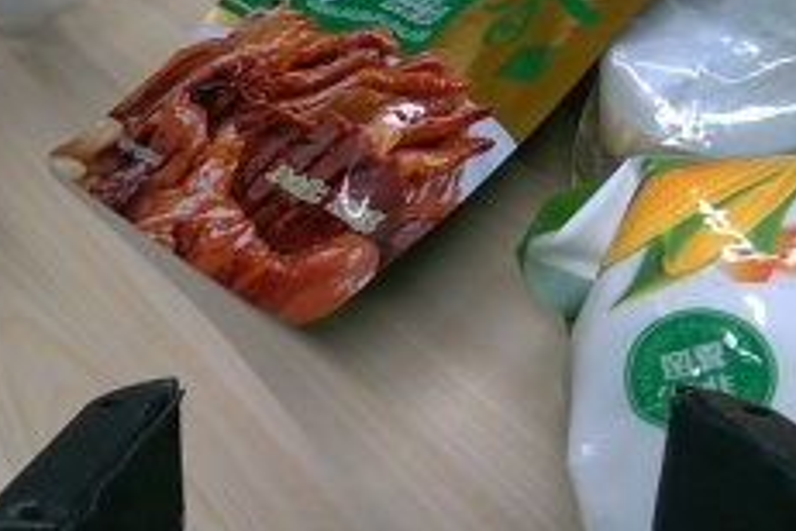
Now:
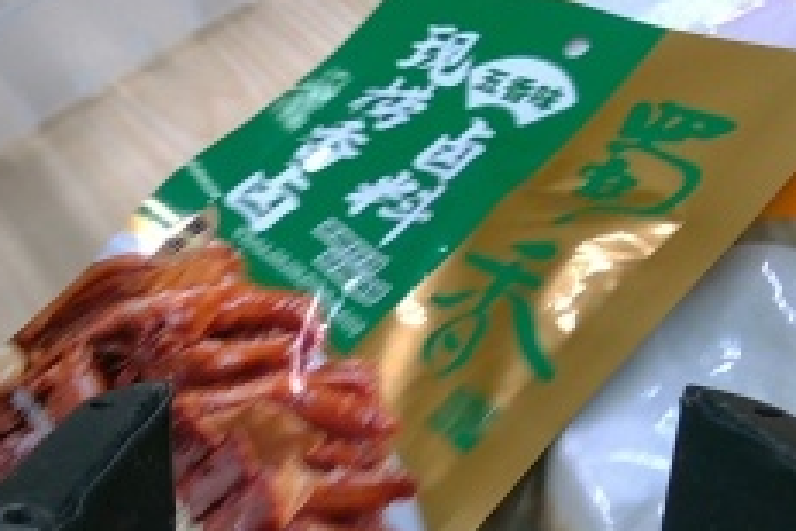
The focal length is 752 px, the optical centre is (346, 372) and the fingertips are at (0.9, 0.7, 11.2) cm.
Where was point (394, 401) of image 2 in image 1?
[464, 71]
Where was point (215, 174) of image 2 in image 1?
out of view
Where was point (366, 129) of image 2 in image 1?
out of view
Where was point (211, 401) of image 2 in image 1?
[302, 104]
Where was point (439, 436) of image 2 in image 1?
[507, 78]
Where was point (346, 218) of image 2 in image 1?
out of view
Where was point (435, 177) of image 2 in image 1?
out of view
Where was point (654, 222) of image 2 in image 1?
out of view
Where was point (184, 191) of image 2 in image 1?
out of view
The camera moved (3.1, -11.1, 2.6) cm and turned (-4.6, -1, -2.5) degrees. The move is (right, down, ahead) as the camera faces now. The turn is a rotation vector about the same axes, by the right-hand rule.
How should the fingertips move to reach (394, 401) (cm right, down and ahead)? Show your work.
In image 1: (464, 71)
Lens distortion: small
With the camera's turn undone = (464, 71) rotated by (4.6, 1, 2.5) degrees = (497, 3)
Parallax in y = 3 − 401 = -398 px
Pixels from centre = 3 − 372 = -369 px
Depth = (focal length × move down − pixels from centre × move ahead) / parallax = (752 × (-11.1) − (-369) × 2.6) / (-398) = (-8347.2 − (-959.4)) / (-398) = -7387.8 / (-398) = 18.6 cm
Right of the camera = (x − centre x) × depth / focal length = (394 − 346) × 18.6 / 752 = 1.2 cm
Down from the camera = (y − centre y) × depth / focal length = (401 − 372) × 18.6 / 752 = 0.7 cm
Offset = (right, down, depth) − fingertips = (1.2, 0.7, 18.6) − (0.9, 0.7, 11.2) = (0.3, 0.0, 7.4) cm
Between the fingers? no
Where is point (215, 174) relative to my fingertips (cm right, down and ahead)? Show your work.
In image 1: out of view, so can't triangulate
Estimated depth ≈ 24.5 cm
Right of the camera = (x − centre x) × depth / focal length = (215 − 346) × 24.5 / 752 = -4.3 cm
Down from the camera = (y − centre y) × depth / focal length = (174 − 372) × 24.5 / 752 = -6.5 cm
Offset = (right, down, depth) − fingertips = (-4.3, -6.5, 24.5) − (0.9, 0.7, 11.2) = (-5.2, -7.2, 13.3) cm
Between the fingers? no
